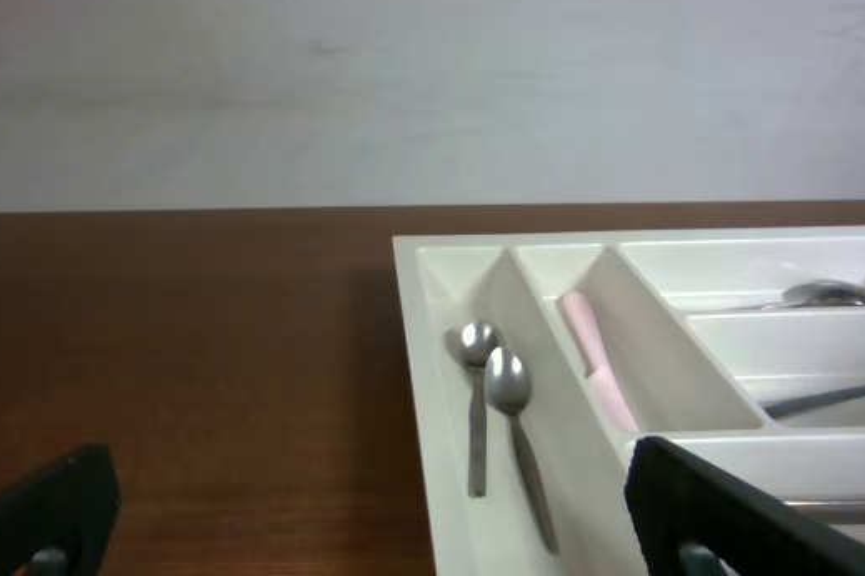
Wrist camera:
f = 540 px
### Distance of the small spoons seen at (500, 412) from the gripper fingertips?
It measures 26.0 cm.

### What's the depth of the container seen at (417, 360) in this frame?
Its depth is about 31.1 cm.

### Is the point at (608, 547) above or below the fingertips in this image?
The point at (608, 547) appears below the fingertips in the image.

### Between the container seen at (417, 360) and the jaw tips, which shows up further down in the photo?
The jaw tips are further down in the photo.

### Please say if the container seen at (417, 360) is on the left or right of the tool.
The container seen at (417, 360)? right.

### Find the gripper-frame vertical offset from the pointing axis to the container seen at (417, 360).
It's 10.7 cm down in the gripper's frame.

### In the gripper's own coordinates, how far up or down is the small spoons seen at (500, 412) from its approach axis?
Go 15.2 cm down.

